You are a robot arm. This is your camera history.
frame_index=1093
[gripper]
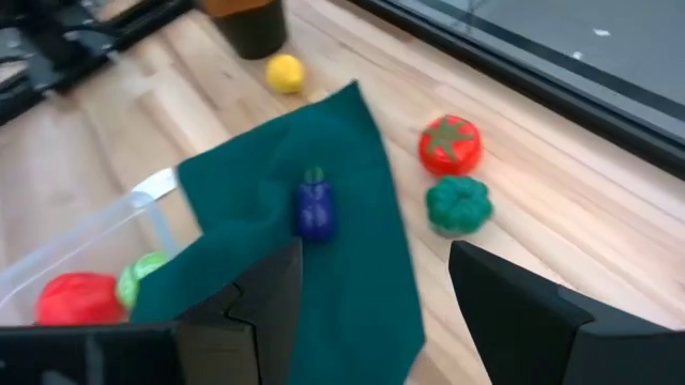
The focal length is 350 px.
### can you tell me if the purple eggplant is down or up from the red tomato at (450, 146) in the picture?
down

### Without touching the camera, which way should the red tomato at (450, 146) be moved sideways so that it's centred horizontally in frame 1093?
left

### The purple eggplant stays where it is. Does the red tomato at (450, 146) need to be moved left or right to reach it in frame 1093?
left

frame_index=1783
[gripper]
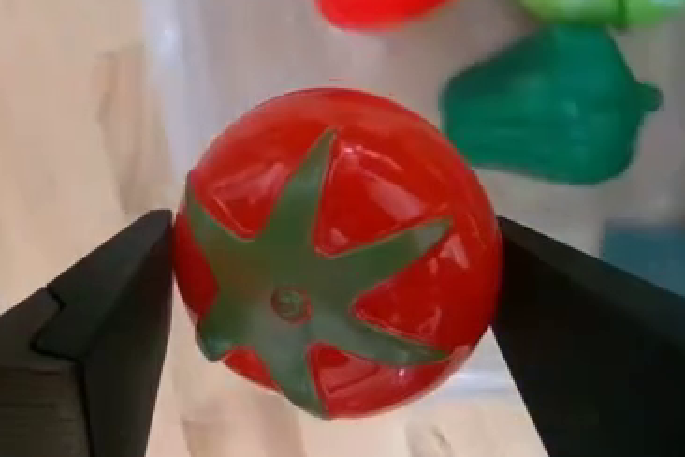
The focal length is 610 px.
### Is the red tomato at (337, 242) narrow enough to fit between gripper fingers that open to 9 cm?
yep

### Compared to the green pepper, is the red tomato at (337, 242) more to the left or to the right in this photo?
left

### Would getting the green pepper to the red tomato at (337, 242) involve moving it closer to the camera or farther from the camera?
closer

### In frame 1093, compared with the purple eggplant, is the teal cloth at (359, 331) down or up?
down

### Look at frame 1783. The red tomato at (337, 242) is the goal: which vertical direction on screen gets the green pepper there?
down

